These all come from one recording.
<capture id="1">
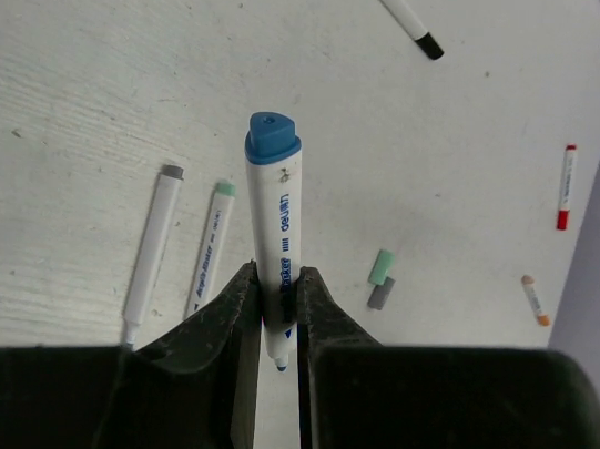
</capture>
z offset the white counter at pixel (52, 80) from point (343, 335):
4.8 inches
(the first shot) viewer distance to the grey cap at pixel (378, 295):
15.2 inches
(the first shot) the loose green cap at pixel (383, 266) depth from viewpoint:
15.0 inches
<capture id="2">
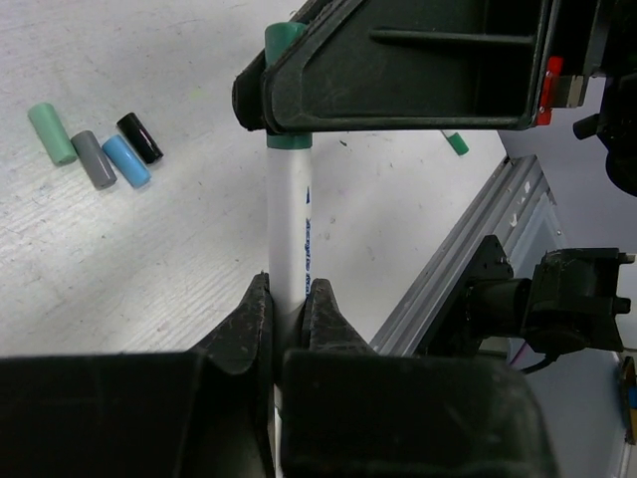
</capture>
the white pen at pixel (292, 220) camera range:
4.2 inches
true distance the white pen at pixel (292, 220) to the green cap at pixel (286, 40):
1.8 inches
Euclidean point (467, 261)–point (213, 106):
12.7 inches
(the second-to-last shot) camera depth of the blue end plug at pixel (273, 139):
3.9 inches
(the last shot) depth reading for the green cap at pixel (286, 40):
3.7 inches
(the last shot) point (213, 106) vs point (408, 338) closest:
point (213, 106)
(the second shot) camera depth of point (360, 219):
14.0 inches
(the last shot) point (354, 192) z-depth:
14.0 inches
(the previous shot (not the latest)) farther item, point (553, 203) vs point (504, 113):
point (553, 203)
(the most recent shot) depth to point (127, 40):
9.7 inches
